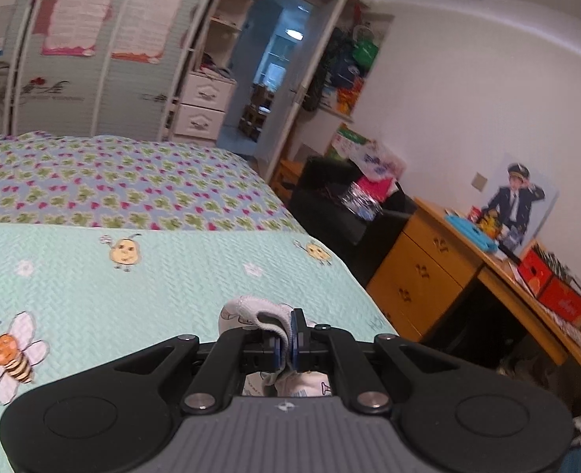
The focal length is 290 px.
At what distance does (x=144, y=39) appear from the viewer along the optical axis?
4.983 ft

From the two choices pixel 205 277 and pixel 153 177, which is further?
pixel 153 177

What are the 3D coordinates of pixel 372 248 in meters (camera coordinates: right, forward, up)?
(0.400, 1.392, -0.057)

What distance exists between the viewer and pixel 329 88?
251.9 centimetres

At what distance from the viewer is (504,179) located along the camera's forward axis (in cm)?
134.8

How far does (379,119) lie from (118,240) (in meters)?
2.054

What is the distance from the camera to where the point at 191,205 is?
2.992ft

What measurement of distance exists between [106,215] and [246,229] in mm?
434

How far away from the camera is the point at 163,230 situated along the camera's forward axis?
2.454 ft

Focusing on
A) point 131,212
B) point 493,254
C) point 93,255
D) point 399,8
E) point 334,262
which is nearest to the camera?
point 93,255

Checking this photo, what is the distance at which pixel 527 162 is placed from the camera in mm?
1227

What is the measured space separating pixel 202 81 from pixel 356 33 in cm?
145.6

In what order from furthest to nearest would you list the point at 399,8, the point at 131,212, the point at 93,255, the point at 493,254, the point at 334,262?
the point at 399,8 → the point at 493,254 → the point at 334,262 → the point at 131,212 → the point at 93,255

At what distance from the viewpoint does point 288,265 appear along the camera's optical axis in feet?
2.703

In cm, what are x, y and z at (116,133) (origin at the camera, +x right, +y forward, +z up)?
(-129.6, 183.0, 78.0)

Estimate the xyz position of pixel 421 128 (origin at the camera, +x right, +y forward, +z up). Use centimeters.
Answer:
(90.8, 180.1, 75.5)

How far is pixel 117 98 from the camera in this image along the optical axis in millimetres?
1676

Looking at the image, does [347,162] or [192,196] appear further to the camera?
[347,162]

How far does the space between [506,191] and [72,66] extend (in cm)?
286.8

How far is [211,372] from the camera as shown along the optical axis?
72 mm

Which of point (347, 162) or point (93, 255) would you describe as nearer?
point (93, 255)

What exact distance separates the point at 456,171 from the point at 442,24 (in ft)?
3.852

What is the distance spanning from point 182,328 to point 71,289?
251 mm
